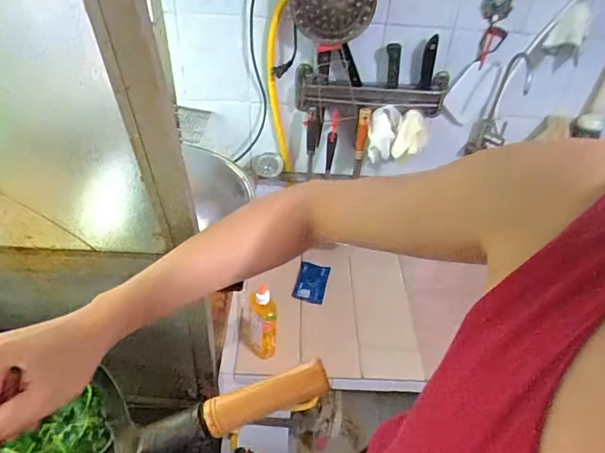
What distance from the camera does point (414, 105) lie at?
3.468 feet

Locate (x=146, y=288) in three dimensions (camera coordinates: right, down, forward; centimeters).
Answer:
(-12.2, 4.8, 36.1)

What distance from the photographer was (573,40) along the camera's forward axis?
948 mm

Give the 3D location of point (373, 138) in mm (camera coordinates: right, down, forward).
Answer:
(164, -203, 1075)

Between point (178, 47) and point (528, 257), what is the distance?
1.00 m

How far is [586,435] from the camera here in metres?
0.20

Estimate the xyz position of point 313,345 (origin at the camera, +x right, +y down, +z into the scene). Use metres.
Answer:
(0.030, 0.317, 1.237)

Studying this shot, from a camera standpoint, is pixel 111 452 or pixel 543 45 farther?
pixel 543 45

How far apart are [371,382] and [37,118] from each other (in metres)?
0.93

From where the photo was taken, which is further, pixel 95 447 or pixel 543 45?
pixel 543 45

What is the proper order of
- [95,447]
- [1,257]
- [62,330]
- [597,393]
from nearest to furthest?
[597,393] < [62,330] < [95,447] < [1,257]

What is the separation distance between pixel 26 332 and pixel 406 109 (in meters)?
0.91

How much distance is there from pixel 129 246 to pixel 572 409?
467 mm

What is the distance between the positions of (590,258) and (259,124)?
0.98 meters

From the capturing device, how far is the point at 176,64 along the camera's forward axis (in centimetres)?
109.1

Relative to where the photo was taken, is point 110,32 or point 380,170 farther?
point 380,170

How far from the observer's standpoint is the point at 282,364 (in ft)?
4.08

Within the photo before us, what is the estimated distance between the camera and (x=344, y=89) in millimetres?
1045

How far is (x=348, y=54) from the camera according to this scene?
3.257ft

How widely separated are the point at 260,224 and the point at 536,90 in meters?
0.90

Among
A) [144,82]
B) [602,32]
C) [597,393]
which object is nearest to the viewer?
[597,393]

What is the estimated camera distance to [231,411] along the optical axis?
0.46 metres

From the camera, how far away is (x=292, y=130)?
1121mm
